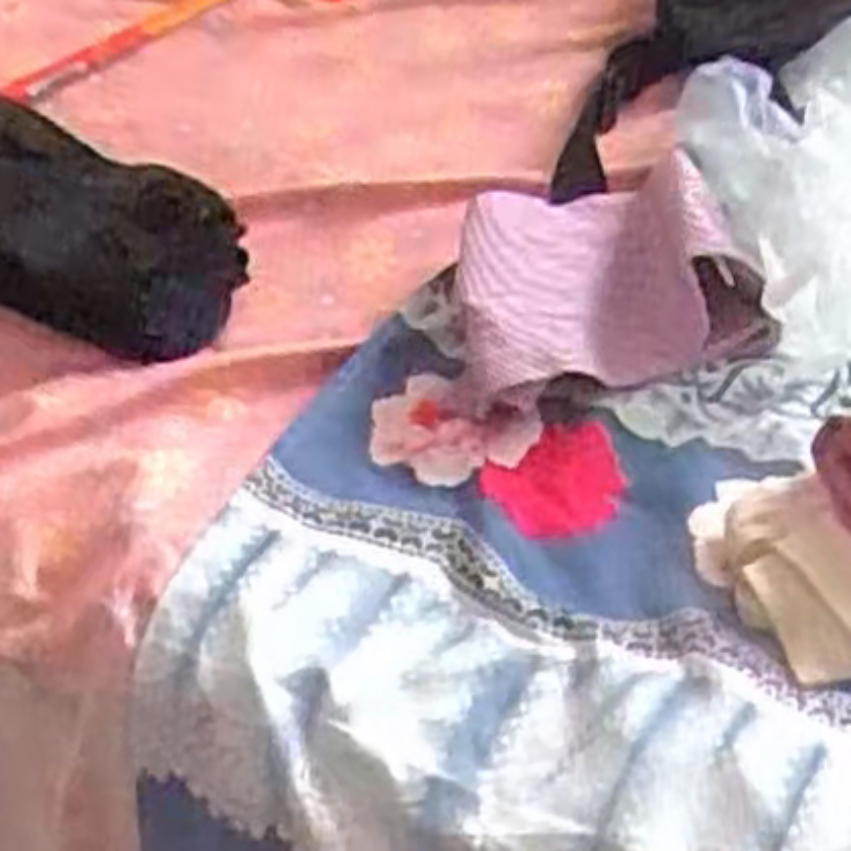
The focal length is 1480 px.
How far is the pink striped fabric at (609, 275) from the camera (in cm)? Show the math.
Opposite edges: (462, 340), (760, 273)
True size ≈ 15.9 cm
Apparent size = √((760 - 462)² + (340 - 273)²) = 305 px
Distance = focal length × true size / apparent size = 1480 × 15.9 / 305 = 77.2 cm
